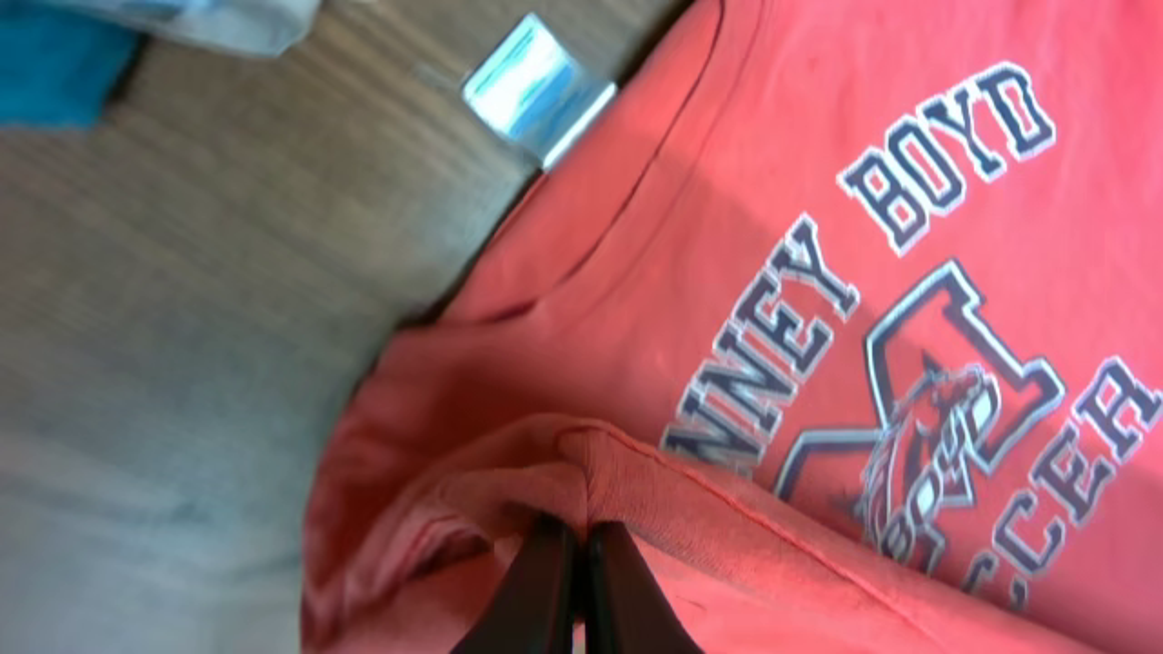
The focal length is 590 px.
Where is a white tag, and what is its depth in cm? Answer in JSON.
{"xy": [535, 93], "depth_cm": 18.8}
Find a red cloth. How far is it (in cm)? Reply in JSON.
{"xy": [818, 278], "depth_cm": 23.0}
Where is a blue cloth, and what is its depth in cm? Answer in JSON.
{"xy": [66, 53], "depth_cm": 14.0}
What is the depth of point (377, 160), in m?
0.180
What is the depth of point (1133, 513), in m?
0.312
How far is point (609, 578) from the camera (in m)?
0.069
